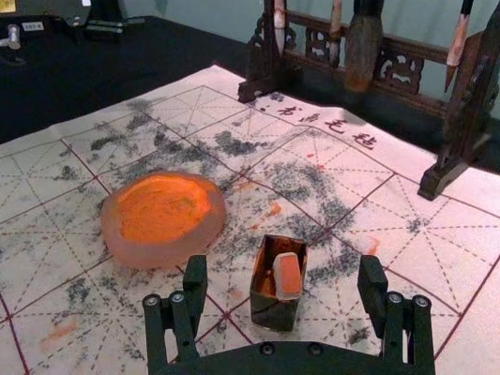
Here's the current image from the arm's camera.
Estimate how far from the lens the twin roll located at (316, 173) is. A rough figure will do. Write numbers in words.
Twin roll not visible
Find any box and give the pixel.
(273, 311)
Where in the image can you see a pale block?
(287, 277)
